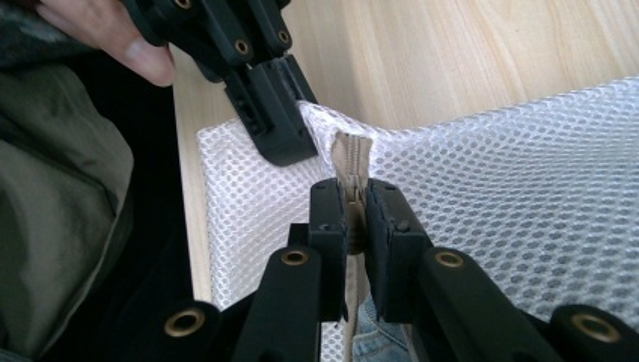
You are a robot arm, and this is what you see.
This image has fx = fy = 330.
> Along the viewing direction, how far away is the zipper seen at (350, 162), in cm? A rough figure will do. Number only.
11
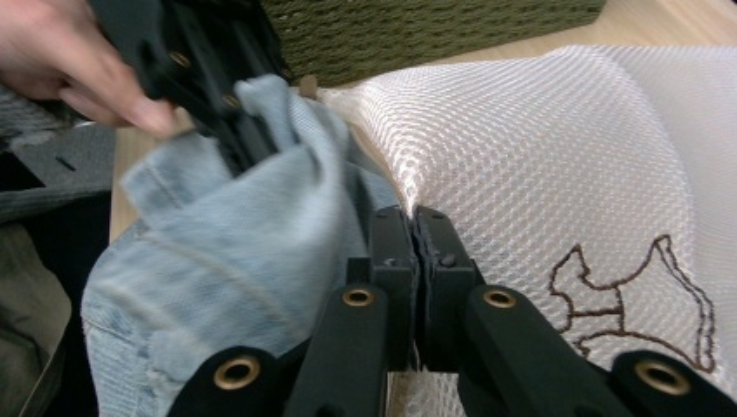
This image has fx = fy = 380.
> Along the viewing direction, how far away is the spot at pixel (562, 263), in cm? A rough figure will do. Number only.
16
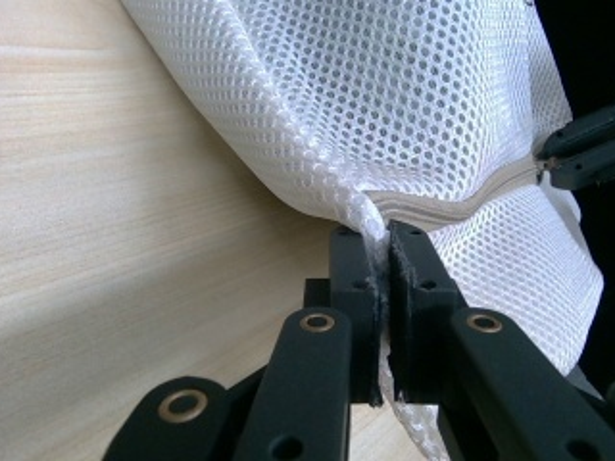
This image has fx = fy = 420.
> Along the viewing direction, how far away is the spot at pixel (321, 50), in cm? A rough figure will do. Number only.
16
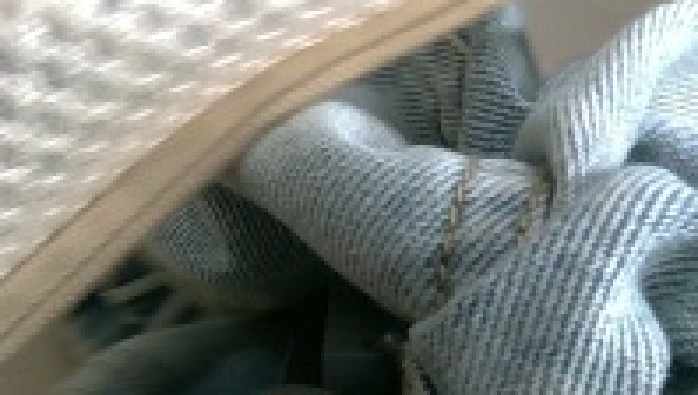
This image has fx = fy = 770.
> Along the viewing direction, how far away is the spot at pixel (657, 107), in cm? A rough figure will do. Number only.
8
